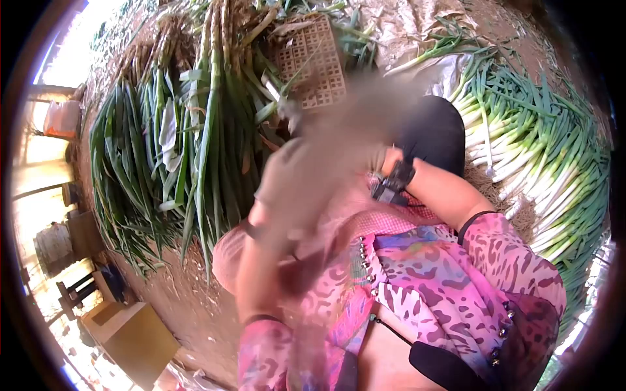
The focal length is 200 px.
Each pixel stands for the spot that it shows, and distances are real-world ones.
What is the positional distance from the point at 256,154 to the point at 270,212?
303 millimetres

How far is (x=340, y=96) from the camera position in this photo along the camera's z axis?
0.55 metres

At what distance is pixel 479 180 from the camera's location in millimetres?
545

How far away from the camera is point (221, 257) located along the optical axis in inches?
15.55

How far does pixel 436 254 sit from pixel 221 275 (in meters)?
0.42

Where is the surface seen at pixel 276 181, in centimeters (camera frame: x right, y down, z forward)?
(-6.6, -2.6, 31.9)

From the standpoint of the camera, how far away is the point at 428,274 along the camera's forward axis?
7.30 inches

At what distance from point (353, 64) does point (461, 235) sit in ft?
2.65

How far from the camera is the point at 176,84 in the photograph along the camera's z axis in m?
0.46

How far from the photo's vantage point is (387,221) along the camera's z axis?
391mm

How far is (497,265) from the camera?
0.463 feet

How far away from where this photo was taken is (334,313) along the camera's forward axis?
0.22 metres

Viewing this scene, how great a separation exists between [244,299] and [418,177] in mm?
358

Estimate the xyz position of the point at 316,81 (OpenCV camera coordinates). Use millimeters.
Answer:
(-2, -353, 543)

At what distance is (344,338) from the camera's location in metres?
0.18

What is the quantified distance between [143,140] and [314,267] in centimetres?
63.8

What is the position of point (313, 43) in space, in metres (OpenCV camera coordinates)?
(-0.012, -0.519, 0.533)
